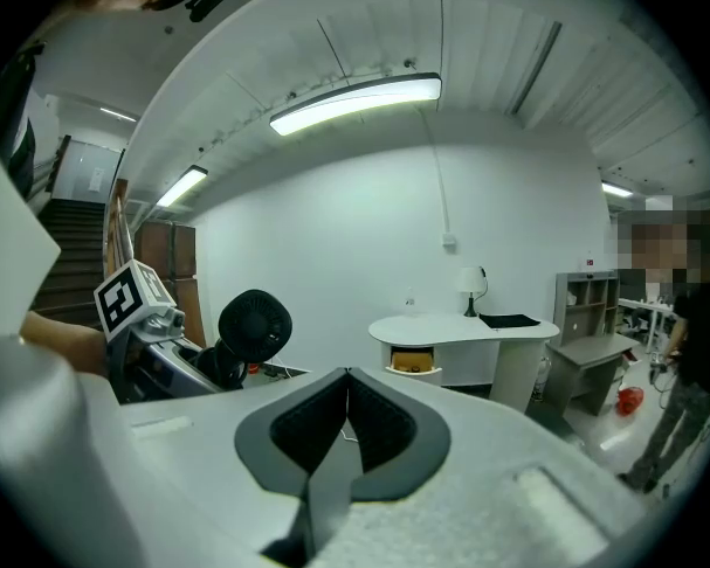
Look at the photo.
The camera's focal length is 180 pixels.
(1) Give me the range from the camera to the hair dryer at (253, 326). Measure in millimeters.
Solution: 147 mm
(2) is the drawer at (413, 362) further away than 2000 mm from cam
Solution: no
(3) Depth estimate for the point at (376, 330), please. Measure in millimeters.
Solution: 1090 mm
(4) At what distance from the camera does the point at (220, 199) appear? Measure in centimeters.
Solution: 198.9 cm
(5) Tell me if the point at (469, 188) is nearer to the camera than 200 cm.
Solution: yes
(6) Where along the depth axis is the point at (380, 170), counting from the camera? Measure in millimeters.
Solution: 1373 mm
